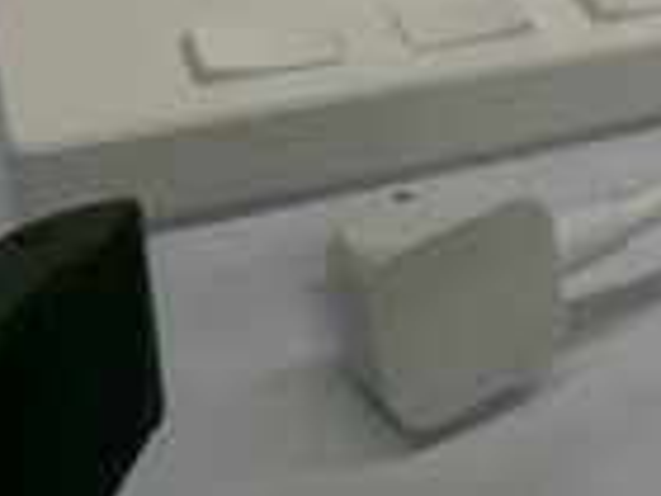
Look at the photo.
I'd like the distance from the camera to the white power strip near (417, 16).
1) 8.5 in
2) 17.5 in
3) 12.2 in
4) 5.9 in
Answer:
1) 8.5 in
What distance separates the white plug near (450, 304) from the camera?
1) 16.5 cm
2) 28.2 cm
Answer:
1) 16.5 cm
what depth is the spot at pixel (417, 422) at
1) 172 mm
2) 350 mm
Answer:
1) 172 mm
